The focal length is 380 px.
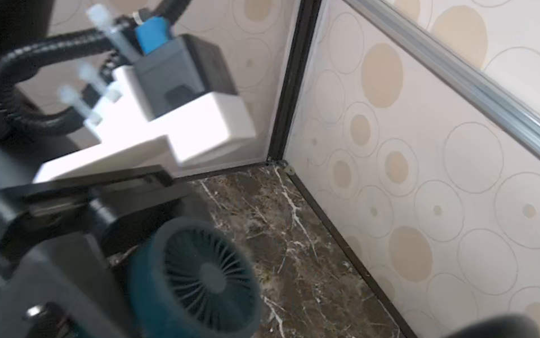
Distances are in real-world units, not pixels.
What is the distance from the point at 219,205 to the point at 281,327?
28.1 centimetres

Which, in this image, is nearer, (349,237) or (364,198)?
(364,198)

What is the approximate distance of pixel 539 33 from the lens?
0.433 metres

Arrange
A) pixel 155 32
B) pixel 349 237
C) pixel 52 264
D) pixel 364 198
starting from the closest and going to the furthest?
pixel 52 264 < pixel 155 32 < pixel 364 198 < pixel 349 237

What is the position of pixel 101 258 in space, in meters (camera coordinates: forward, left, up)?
(0.170, 0.067, -0.035)

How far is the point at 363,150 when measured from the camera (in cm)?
75.0

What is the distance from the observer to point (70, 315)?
0.168 metres

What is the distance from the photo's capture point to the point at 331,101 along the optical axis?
0.809 m

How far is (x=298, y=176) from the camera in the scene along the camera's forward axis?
3.154 ft

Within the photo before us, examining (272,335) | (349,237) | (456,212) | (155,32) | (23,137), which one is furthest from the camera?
(349,237)

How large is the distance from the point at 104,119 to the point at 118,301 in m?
0.079

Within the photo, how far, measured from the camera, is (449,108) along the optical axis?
0.563 metres

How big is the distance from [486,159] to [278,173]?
1.655ft

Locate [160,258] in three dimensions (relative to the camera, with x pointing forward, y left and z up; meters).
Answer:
(0.174, 0.046, -0.037)

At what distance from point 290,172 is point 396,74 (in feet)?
1.288

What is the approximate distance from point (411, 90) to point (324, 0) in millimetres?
276

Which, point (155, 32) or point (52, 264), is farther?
point (155, 32)

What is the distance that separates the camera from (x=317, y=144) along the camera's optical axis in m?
0.876

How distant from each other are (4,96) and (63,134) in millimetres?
28

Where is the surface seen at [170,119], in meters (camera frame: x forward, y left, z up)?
(0.175, 0.040, 0.019)

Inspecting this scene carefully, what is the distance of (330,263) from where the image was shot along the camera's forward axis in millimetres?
750

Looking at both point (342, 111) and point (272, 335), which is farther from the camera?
point (342, 111)

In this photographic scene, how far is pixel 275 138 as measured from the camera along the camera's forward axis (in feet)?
3.201
